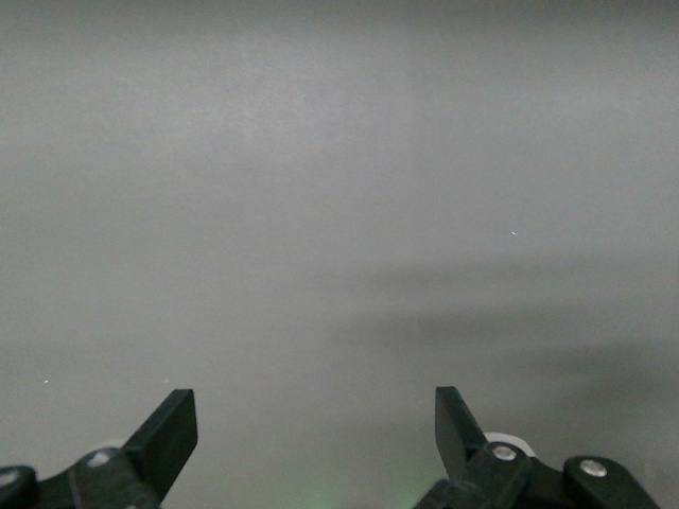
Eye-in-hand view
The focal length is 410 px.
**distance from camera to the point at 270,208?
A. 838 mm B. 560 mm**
B

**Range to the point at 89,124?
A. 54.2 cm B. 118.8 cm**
A

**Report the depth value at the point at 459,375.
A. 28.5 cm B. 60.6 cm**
B

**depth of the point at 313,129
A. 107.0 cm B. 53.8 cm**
B

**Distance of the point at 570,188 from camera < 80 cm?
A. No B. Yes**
B

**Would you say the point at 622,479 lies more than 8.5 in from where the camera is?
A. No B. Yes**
A

